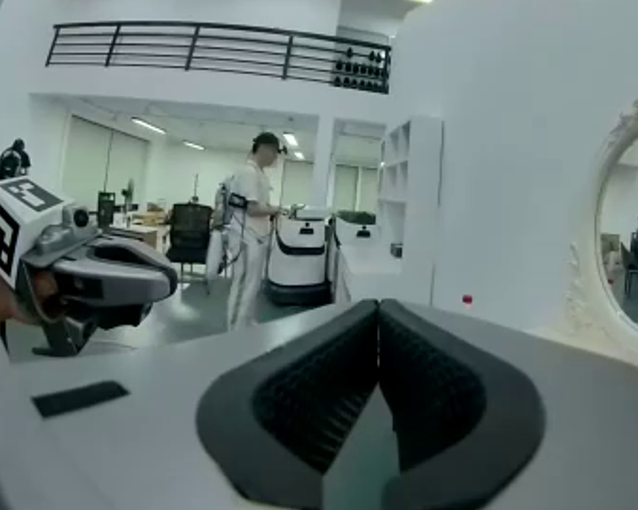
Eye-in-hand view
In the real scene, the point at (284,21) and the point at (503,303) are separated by 4.70 m, point to point.
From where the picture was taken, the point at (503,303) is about 1.15 m away.
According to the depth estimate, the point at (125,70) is 3.55 m from the camera.
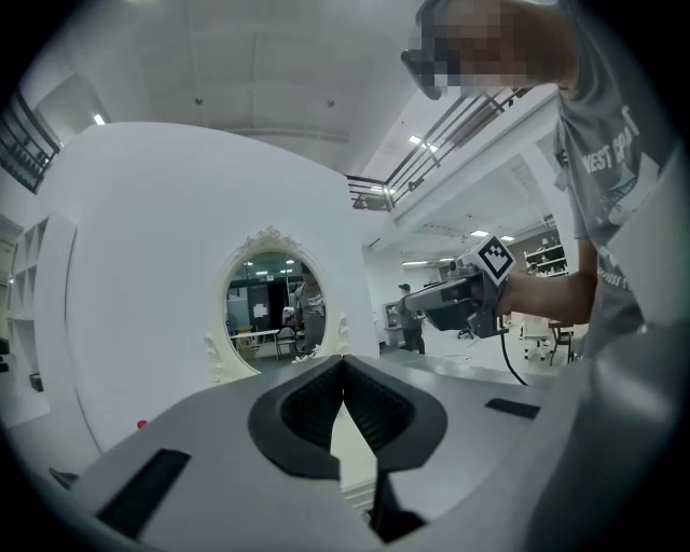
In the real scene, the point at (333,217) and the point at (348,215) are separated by 0.10 m, point to point.
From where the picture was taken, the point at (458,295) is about 0.22 m away.
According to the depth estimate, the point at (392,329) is 3.79 m from the camera.
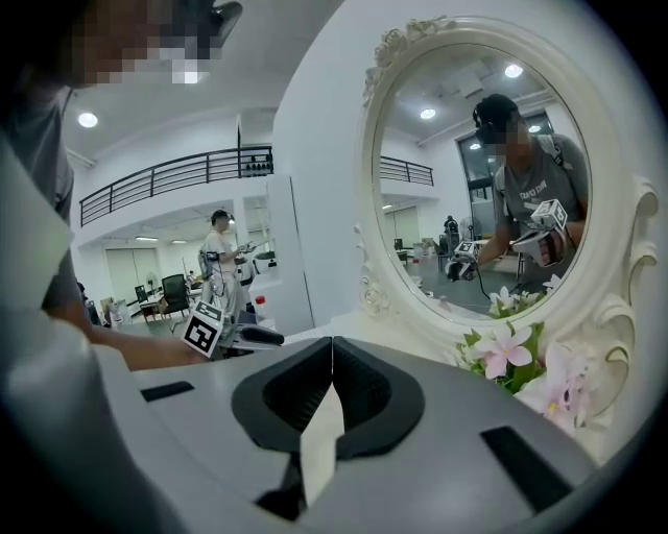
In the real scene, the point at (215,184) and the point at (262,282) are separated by 2.70 m, point to point.
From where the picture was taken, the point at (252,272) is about 2.69 m away.
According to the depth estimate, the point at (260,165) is 3.15 m from the camera.
